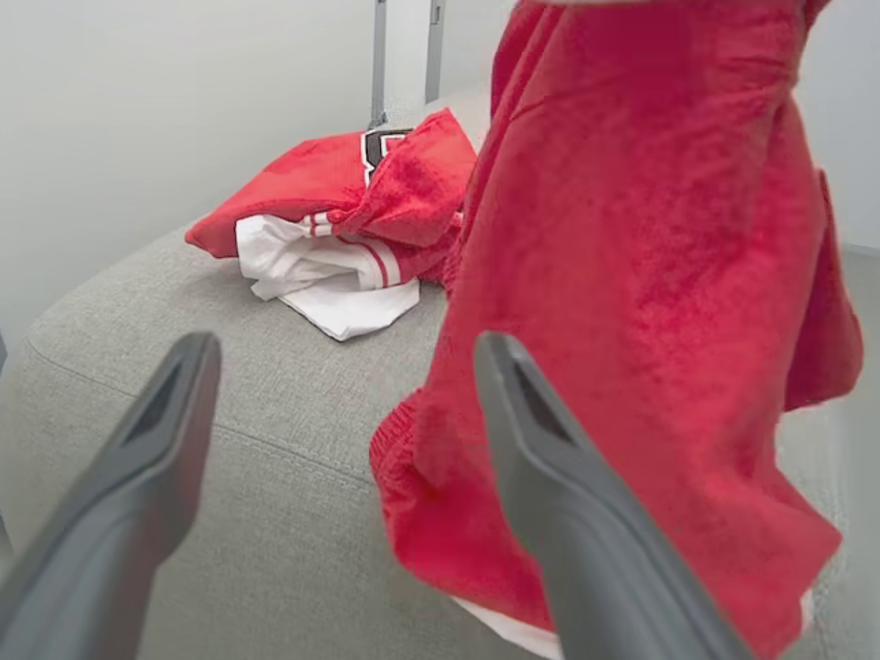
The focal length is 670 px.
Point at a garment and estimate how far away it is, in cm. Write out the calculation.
Location: (342, 220)
Opposite edges: (264, 298), (464, 135)
Apparent span = √((464 − 264)² + (298 − 135)²) = 258 px
Physical span ≈ 16.9 cm
Distance from the camera = focal length × physical span / apparent span = 670 × 16.9 / 258 = 43.9 cm
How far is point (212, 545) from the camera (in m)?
0.380
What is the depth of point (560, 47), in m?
0.169
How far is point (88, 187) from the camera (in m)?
0.817
